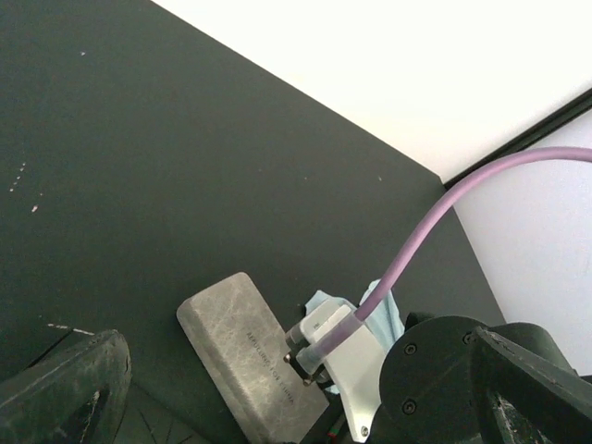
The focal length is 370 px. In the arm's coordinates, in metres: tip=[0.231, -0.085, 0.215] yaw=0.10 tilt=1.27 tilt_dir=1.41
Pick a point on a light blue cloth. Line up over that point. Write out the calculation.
Light blue cloth: at (385, 324)
Going straight down, the gripper lands: below the image
Offset right in the image ~ 0.311 m
Offset up in the image ~ 0.182 m
Image right, in the arm's axes = (cos(yaw), sin(yaw)) = (cos(0.10), sin(0.10)) = (0.995, 0.100)
Image up, in the arm's axes = (-sin(yaw), cos(yaw)) = (-0.100, 0.995)
Move = offset right * image right + offset up * image up = 0.311 * (0.995, 0.100) + 0.182 * (-0.100, 0.995) = (0.291, 0.212) m
Goal = tip + move = (0.231, -0.085) + (0.291, 0.212) = (0.522, 0.127) m
Length of the move = sqrt(0.291**2 + 0.212**2) = 0.360 m
Lined up to begin with (within 0.02 m)? 0.360 >= 0.02, so no
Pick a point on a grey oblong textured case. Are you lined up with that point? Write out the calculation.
Grey oblong textured case: at (233, 330)
Going straight down, the gripper lands: below the image
Offset right in the image ~ 0.073 m
Offset up in the image ~ 0.089 m
Image right, in the arm's axes = (cos(yaw), sin(yaw)) = (cos(0.10), sin(0.10)) = (0.995, 0.100)
Image up, in the arm's axes = (-sin(yaw), cos(yaw)) = (-0.100, 0.995)
Move = offset right * image right + offset up * image up = 0.073 * (0.995, 0.100) + 0.089 * (-0.100, 0.995) = (0.064, 0.096) m
Goal = tip + move = (0.231, -0.085) + (0.064, 0.096) = (0.295, 0.011) m
Length of the move = sqrt(0.064**2 + 0.096**2) = 0.115 m
Lined up (within 0.02 m)? 0.115 >= 0.02, so no
